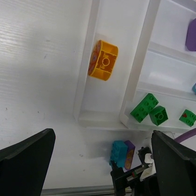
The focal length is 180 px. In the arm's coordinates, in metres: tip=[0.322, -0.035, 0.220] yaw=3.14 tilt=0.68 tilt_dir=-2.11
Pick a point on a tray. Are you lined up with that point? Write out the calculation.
Tray: pixel (81, 99)
Going straight down, the gripper lands at: (61, 89)
Gap right in the picture ~ 0.029 m
Gap up in the picture ~ -0.015 m
Picture right, in the arm's axes = (cos(yaw), sin(yaw)) = (cos(3.14), sin(3.14)) = (-1.000, 0.002)
Picture up, in the arm's axes = (-sin(yaw), cos(yaw)) = (-0.002, -1.000)
Move = gap right * picture right + gap up * picture up = 0.029 * (-1.000, 0.002) + (-0.015) * (-0.002, -1.000) = (-0.029, 0.015) m
New position = tip + move = (0.322, -0.035) + (-0.029, 0.015) = (0.293, -0.020) m
Length of the move = sqrt((-0.029)**2 + 0.015**2) = 0.033 m
Lined up (within 0.02 m)? 0.033 >= 0.02, so no
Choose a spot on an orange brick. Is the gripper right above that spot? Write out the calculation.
Orange brick: pixel (102, 60)
Going straight down, the gripper lands at: (61, 89)
Gap right in the picture ~ 0.063 m
Gap up in the picture ~ 0.053 m
Picture right, in the arm's axes = (cos(yaw), sin(yaw)) = (cos(3.14), sin(3.14)) = (-1.000, 0.002)
Picture up, in the arm's axes = (-sin(yaw), cos(yaw)) = (-0.002, -1.000)
Move = gap right * picture right + gap up * picture up = 0.063 * (-1.000, 0.002) + 0.053 * (-0.002, -1.000) = (-0.063, -0.053) m
New position = tip + move = (0.322, -0.035) + (-0.063, -0.053) = (0.259, -0.088) m
Length of the move = sqrt((-0.063)**2 + (-0.053)**2) = 0.082 m
Lined up (within 0.02 m)? 0.082 >= 0.02, so no
